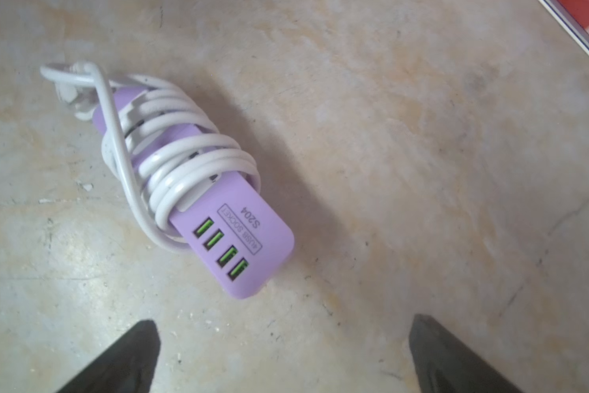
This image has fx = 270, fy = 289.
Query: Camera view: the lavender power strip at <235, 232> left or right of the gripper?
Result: left
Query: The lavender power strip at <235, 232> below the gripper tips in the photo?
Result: no
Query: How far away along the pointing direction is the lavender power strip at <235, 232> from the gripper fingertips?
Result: 6.4cm
